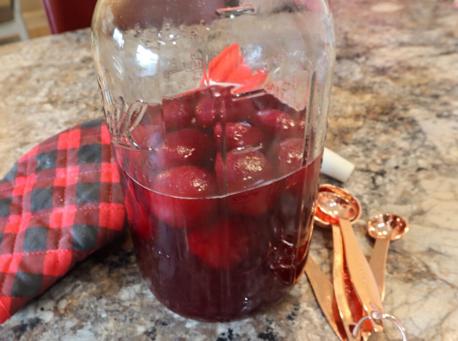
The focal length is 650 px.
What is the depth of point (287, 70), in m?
0.363
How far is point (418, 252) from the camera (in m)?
0.469
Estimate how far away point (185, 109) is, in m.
0.378
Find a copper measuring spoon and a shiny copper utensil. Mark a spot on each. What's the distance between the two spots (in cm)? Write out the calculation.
Copper measuring spoon: at (382, 241), depth ≈ 46.8 cm
Shiny copper utensil: at (361, 275), depth ≈ 42.4 cm
Difference in the image plane ≈ 3.0 cm
Depth difference = 46.8 - 42.4 = 4.4 cm
Total distance = √(difference in the image plane² + depth difference²) = √(3.0² + 4.4²) = 5.3 cm
